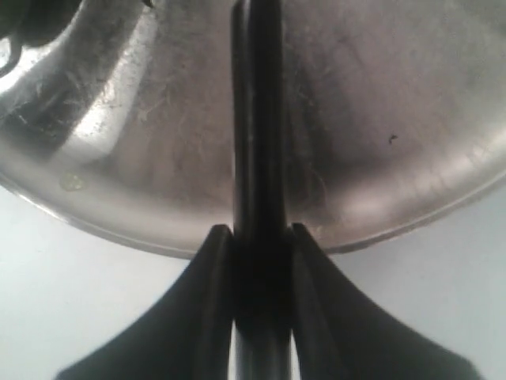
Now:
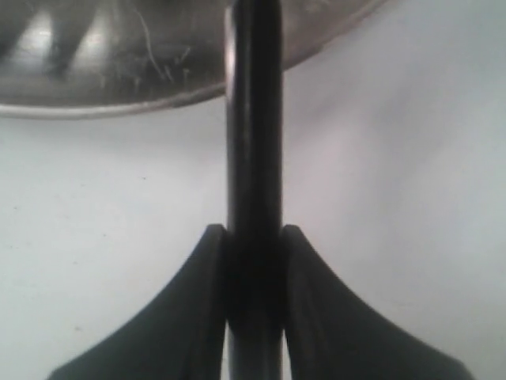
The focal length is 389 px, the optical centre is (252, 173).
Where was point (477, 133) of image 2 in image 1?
out of view
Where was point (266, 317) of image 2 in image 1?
moved
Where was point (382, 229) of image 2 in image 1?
out of view
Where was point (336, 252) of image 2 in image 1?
out of view
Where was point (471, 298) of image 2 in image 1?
out of view
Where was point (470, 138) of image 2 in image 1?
out of view
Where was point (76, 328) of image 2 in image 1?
out of view
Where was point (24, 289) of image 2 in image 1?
out of view
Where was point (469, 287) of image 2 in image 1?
out of view
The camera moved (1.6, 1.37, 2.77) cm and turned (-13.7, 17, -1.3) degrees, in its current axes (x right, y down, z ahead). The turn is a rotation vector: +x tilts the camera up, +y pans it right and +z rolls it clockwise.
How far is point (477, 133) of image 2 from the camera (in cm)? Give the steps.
In image 1: out of view, so can't triangulate
Depth ≈ 15.2 cm
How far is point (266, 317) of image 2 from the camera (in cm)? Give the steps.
In image 1: it moved, so can't triangulate
Depth ≈ 10.9 cm
